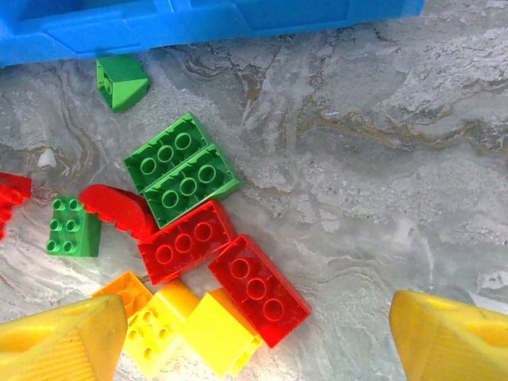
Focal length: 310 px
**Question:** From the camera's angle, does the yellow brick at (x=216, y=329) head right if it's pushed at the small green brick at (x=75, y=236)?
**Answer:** no

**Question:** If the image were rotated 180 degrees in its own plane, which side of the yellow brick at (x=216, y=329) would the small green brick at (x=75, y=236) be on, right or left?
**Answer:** right

